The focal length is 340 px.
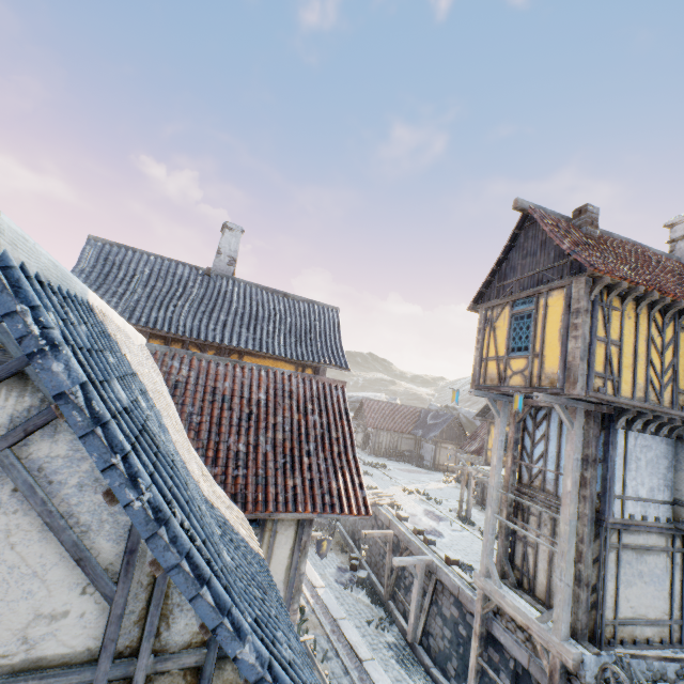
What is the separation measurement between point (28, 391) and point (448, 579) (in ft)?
49.1

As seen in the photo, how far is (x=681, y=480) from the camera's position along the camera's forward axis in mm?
9414

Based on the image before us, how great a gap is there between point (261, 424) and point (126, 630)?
6111mm

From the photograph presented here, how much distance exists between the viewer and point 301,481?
25.6 ft

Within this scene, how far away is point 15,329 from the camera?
1403 mm

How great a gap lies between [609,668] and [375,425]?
30.4 meters

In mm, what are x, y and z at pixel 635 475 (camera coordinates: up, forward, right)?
(-3590, 9227, 7915)

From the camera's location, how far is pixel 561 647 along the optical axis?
27.0 ft

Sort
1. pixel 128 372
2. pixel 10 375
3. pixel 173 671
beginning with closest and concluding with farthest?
1. pixel 10 375
2. pixel 173 671
3. pixel 128 372

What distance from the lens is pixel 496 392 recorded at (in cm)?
1108

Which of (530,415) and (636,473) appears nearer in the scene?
(636,473)

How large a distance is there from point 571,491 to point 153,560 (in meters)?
10.3

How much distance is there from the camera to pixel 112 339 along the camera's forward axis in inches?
118

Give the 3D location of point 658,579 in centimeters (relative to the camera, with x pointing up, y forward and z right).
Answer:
(-633, 910, 843)

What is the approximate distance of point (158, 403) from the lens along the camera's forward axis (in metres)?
4.44

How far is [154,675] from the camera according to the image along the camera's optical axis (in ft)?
7.38

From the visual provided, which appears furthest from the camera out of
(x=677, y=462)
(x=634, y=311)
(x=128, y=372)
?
(x=677, y=462)

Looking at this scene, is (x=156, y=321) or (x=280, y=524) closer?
(x=280, y=524)

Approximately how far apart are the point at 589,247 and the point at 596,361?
3.62 meters

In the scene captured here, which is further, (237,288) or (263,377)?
(237,288)

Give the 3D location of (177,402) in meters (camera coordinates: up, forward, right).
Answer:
(-1.37, 7.74, -3.71)

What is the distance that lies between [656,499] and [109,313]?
1324cm

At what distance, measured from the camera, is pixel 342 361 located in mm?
14070
